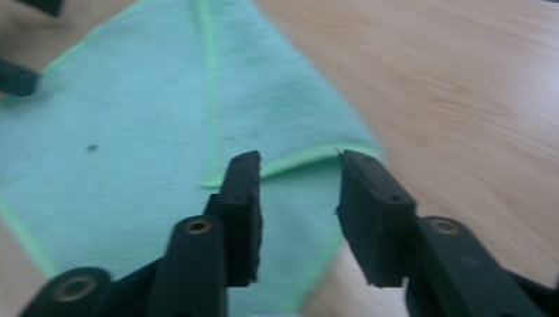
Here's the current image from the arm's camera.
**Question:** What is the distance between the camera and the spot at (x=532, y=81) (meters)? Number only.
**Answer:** 0.187

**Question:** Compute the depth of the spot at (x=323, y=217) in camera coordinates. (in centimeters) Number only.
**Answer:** 15.9

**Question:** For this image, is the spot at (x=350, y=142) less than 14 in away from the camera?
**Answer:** yes

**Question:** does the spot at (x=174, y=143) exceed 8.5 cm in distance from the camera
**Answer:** yes

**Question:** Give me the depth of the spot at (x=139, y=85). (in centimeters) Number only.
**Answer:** 21.7

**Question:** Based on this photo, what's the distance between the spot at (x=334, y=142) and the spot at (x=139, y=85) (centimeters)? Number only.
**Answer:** 14.4

